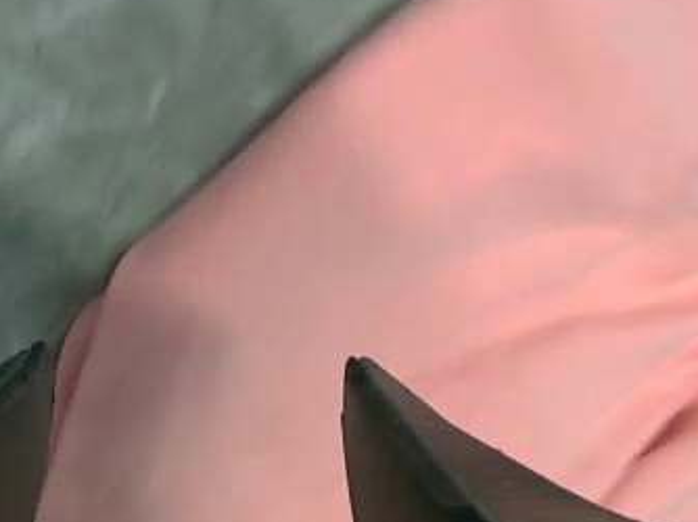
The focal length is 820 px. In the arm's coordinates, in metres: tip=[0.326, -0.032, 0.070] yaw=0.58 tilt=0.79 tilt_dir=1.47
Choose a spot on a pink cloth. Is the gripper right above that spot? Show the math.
Pink cloth: pixel (554, 201)
Where the gripper would land: (70, 281)
Gap right in the image ≈ 0.175 m
Gap up in the image ≈ 0.003 m
Image right, in the arm's axes = (cos(yaw), sin(yaw)) = (cos(0.58), sin(0.58)) = (0.836, 0.548)
Image up, in the arm's axes = (-sin(yaw), cos(yaw)) = (-0.548, 0.836)
Move = gap right * image right + gap up * image up = 0.175 * (0.836, 0.548) + 0.003 * (-0.548, 0.836) = (0.145, 0.098) m
Goal = tip + move = (0.326, -0.032) + (0.145, 0.098) = (0.471, 0.066) m
Distance to move = sqrt(0.145^2 + 0.098^2) = 0.175 m
Lined up (within 0.02 m)? 0.175 >= 0.02, so no
